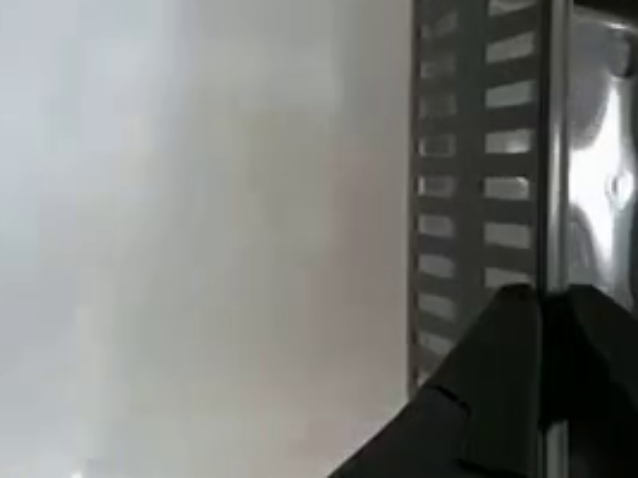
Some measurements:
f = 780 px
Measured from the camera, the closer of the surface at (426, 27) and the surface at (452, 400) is the surface at (452, 400).
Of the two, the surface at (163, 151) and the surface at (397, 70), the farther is the surface at (397, 70).
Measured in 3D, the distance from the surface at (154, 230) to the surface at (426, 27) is seventeen centimetres.
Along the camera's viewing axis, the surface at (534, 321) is nine centimetres out.
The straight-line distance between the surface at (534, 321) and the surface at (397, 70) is twenty-eight centimetres.
